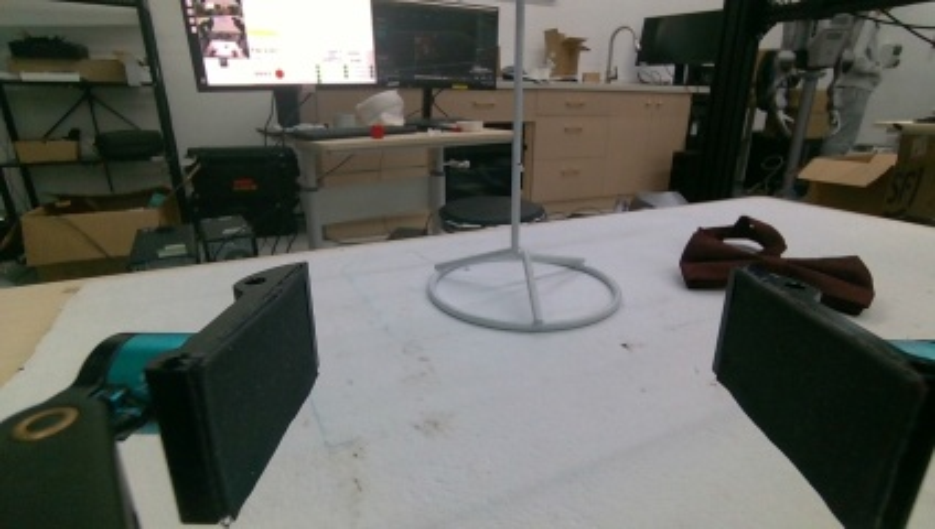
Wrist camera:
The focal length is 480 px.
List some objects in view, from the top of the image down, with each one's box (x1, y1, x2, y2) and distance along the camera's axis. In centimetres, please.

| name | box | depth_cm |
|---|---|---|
| computer monitor | [181, 0, 377, 126] | 155.0 |
| computer monitor | [373, 0, 498, 90] | 187.0 |
| computer monitor | [637, 11, 723, 71] | 331.5 |
| cardboard box | [545, 29, 589, 77] | 312.1 |
| cardboard box | [9, 57, 128, 84] | 239.6 |
| wooden cabinet | [529, 90, 613, 203] | 303.9 |
| wooden cabinet | [432, 90, 536, 123] | 266.6 |
| wooden cabinet | [604, 93, 690, 196] | 327.7 |
| white desk | [291, 130, 514, 249] | 186.5 |
| cardboard box | [798, 134, 935, 223] | 194.3 |
| cardboard box | [13, 139, 79, 163] | 232.7 |
| cardboard box | [22, 187, 179, 280] | 202.5 |
| black stool | [439, 196, 545, 231] | 136.9 |
| white desk | [0, 198, 935, 529] | 21.6 |
| dark brown fabric strap | [679, 216, 875, 315] | 36.4 |

